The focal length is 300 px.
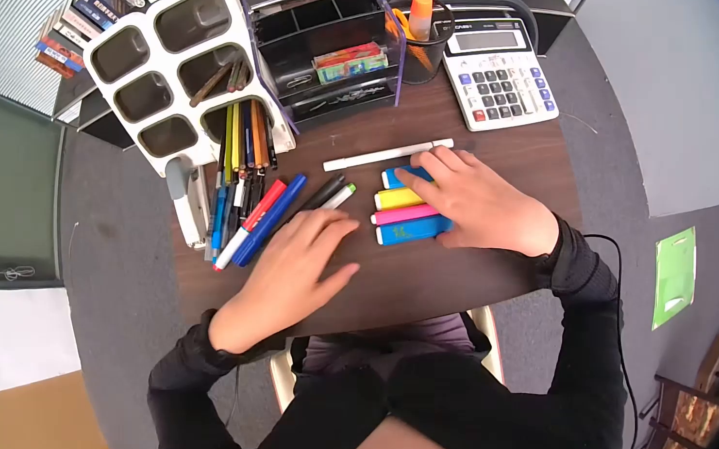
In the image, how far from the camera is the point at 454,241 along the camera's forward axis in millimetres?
305

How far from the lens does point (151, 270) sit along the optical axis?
1156mm

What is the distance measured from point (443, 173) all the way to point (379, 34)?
0.545 feet

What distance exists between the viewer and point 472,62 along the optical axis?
345 mm

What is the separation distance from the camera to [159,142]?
13.17 inches

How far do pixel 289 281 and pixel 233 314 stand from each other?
0.218 ft

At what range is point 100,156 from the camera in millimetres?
1233

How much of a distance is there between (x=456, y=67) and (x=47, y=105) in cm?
238.7

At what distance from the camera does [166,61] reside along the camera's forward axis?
0.771 ft

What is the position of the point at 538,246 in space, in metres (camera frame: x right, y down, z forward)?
(0.167, 0.022, 0.241)

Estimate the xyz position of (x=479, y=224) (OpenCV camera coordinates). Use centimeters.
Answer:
(11.3, 0.1, 26.2)

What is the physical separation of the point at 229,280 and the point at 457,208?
0.976 feet

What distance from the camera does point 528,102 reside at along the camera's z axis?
34.0 cm

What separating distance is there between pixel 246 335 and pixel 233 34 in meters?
0.295

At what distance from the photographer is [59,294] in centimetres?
119.1

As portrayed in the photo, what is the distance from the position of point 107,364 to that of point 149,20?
1.979 m

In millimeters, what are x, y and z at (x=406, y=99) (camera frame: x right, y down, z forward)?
(67, -163, 369)

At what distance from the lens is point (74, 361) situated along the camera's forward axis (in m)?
1.152
